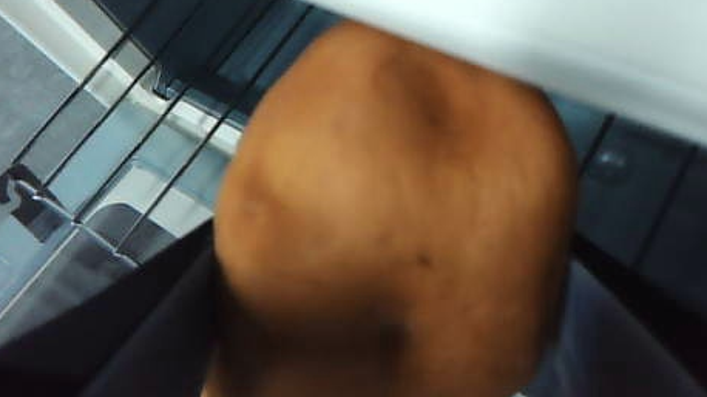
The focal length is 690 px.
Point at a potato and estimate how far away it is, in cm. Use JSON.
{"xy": [395, 243], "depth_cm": 9.6}
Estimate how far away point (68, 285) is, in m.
0.33
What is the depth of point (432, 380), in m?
0.10
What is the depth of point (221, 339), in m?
0.11
